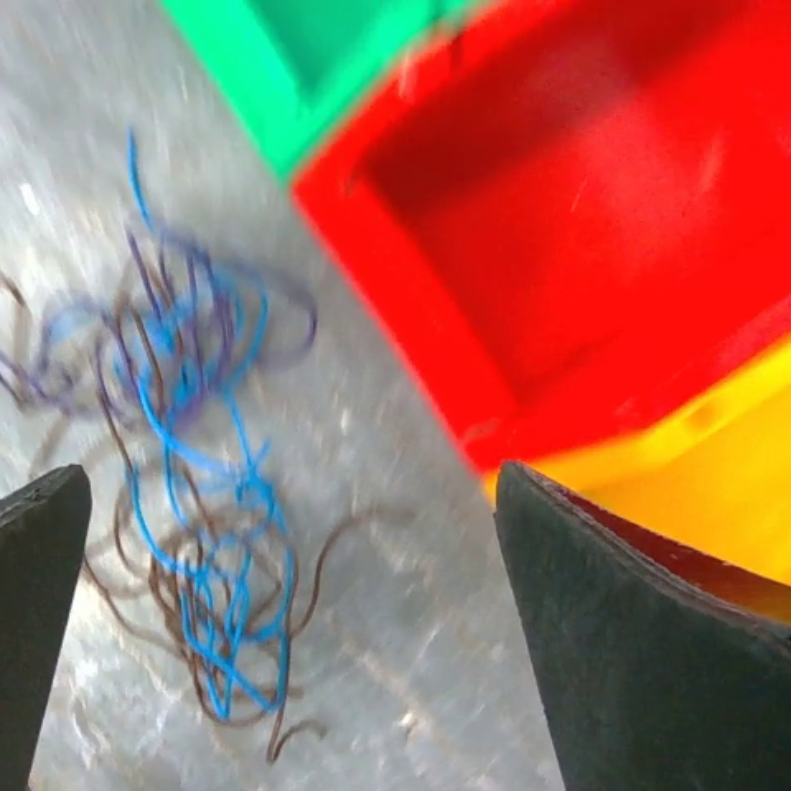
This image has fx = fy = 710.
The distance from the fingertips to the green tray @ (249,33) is 0.15 m.
